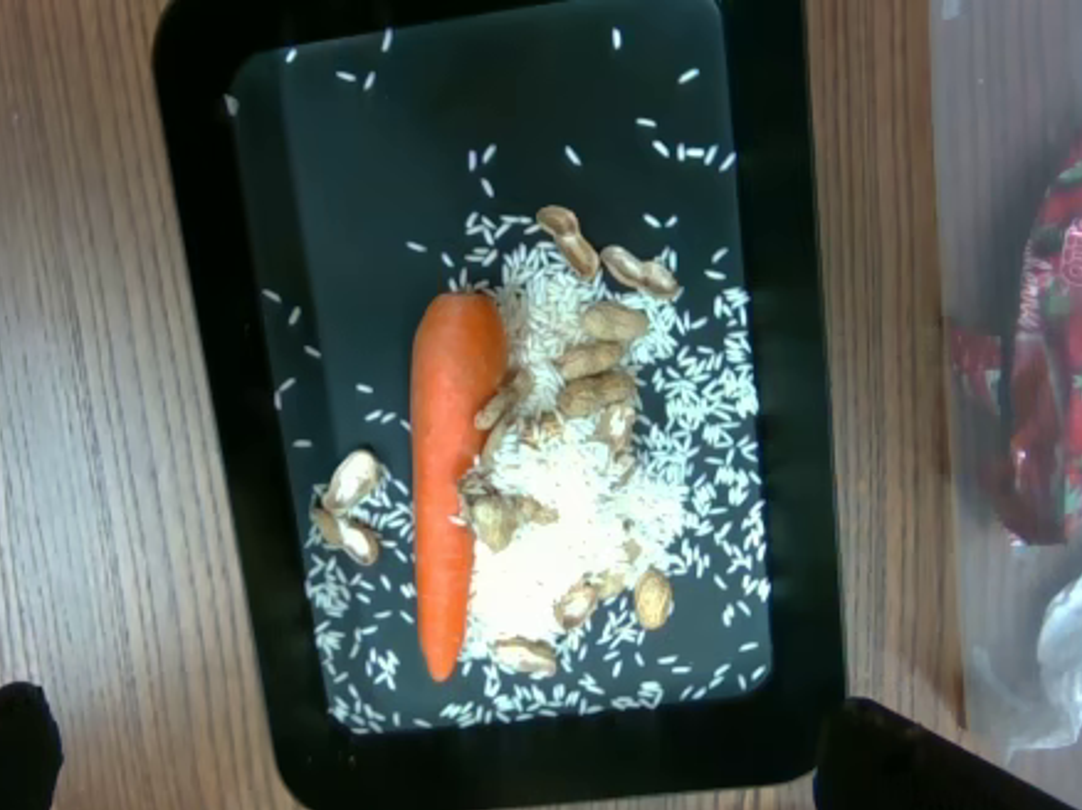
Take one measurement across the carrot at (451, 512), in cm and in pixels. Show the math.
Actual size: about 13.5 cm
Opposite edges: (443, 680), (462, 295)
Size in the image = sqrt((462 - 443)^2 + (680 - 295)^2) = 385 px
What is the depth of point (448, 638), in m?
0.283
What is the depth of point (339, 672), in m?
0.301
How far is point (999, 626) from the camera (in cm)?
28.6
